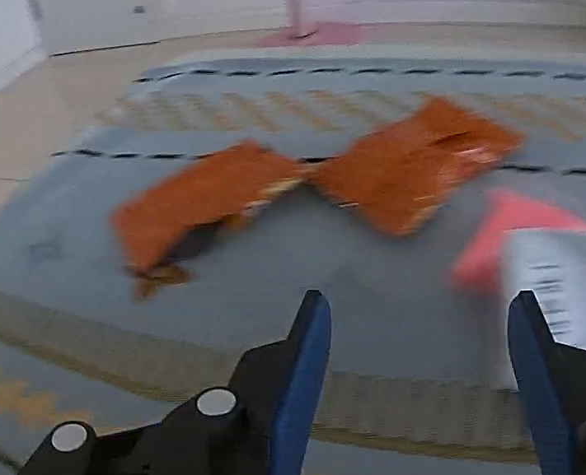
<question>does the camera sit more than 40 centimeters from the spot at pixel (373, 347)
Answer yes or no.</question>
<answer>No</answer>
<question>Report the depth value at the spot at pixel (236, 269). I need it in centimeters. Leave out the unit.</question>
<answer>25.3</answer>
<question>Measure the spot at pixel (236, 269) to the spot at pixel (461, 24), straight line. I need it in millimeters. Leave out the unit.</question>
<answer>1455</answer>
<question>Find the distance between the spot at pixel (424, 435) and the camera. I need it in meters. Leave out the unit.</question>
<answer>0.167</answer>
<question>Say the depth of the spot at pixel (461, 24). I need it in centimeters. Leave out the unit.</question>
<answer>142.1</answer>
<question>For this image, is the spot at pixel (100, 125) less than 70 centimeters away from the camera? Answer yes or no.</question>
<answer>Yes</answer>
